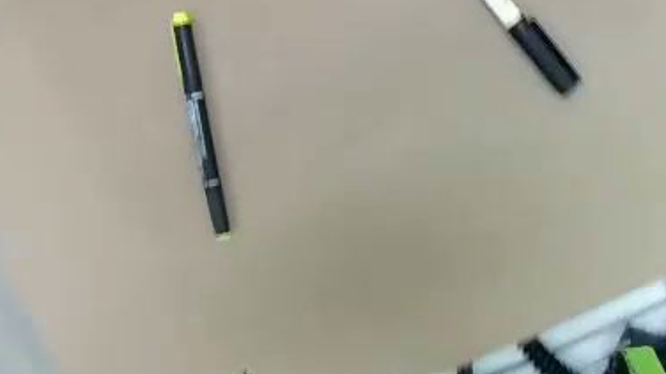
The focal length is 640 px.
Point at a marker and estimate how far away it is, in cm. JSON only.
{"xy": [181, 23], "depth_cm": 34.8}
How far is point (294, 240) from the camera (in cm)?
38.1
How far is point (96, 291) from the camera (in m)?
0.396
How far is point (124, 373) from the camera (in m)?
0.408
